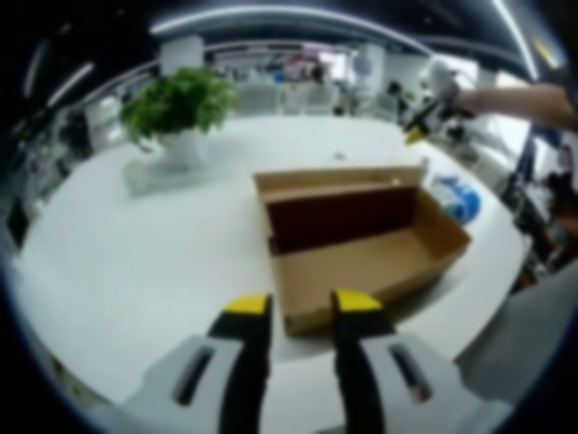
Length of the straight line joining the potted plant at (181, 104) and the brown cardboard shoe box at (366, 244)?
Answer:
Roughly 0.507 meters
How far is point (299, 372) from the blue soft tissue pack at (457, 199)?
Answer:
Roughly 0.458 meters
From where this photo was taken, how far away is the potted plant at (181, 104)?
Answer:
Roughly 0.346 meters
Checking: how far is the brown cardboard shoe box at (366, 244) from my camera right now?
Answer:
Roughly 0.312 meters
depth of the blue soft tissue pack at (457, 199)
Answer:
Roughly 0.329 meters
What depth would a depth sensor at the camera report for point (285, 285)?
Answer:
Roughly 0.253 meters
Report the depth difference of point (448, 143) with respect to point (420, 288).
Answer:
Roughly 3.037 meters
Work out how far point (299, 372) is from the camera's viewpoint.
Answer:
Roughly 0.162 meters
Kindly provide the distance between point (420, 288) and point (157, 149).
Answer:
Roughly 0.988 meters
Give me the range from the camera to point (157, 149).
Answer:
Roughly 0.650 meters
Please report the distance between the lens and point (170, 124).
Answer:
Roughly 0.367 meters
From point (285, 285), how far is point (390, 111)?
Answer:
Roughly 3.035 meters
